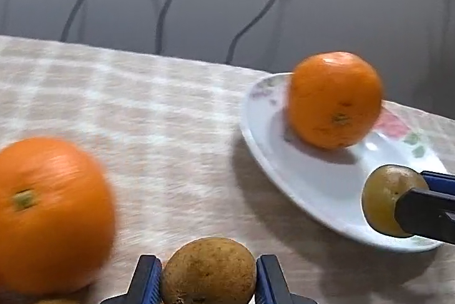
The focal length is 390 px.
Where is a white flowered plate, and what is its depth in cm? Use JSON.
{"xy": [321, 182], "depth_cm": 26.2}
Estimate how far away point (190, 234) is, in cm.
20.9
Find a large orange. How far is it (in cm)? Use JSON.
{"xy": [44, 207], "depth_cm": 11.9}
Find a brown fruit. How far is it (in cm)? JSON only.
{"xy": [207, 281], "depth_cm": 10.6}
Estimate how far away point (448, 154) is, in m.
0.371
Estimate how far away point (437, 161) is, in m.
0.281
